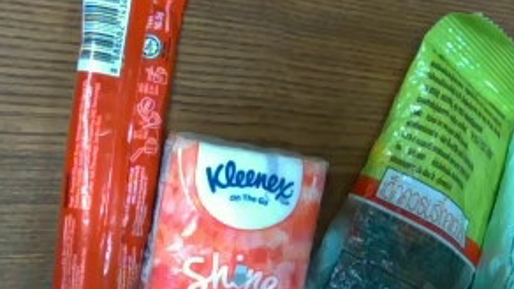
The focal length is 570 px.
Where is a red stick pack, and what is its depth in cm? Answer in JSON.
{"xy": [134, 0], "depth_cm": 18.7}
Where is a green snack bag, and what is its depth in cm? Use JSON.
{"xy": [391, 266], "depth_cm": 20.6}
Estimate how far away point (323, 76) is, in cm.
22.1
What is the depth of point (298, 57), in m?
0.216
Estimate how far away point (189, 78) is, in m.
0.202
